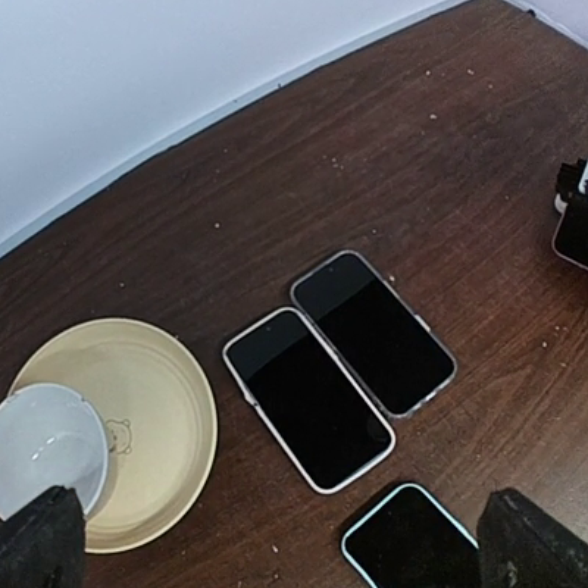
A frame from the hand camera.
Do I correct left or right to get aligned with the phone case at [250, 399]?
Left
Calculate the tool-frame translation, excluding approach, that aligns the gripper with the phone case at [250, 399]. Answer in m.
Left 0.025 m and down 0.168 m
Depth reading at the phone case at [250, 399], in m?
0.388 m
